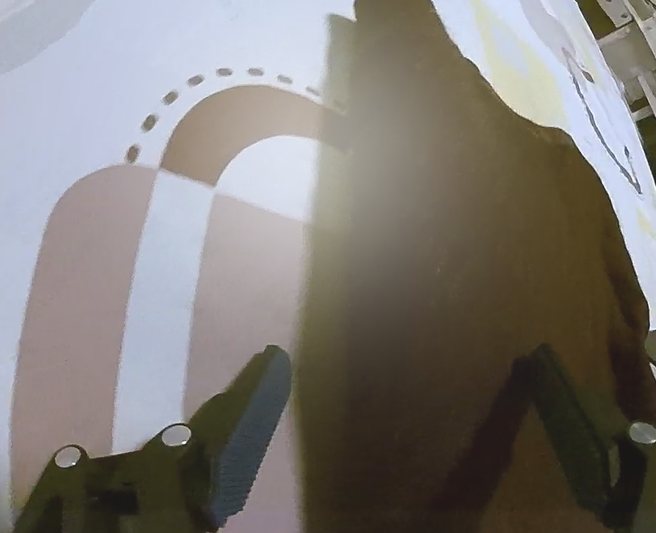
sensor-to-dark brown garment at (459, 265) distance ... 11.1 centimeters.
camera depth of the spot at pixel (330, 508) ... 10.1 centimeters.
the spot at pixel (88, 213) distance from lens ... 8.9 centimeters.
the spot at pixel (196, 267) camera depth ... 10.3 centimeters.
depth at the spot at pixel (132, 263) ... 9.3 centimeters.
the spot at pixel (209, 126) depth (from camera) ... 11.5 centimeters.
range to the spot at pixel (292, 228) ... 12.4 centimeters.
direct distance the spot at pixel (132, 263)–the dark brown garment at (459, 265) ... 8.6 centimeters.
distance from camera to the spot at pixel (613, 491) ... 5.5 centimeters.
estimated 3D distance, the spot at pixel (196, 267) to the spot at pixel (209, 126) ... 4.3 centimeters.
